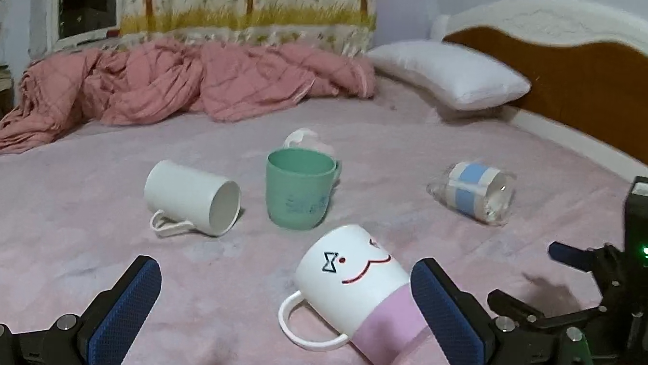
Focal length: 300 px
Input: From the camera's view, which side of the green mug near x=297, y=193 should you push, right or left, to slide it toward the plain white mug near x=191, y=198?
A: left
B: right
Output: B
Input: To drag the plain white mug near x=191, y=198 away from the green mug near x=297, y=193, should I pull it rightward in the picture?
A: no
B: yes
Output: A
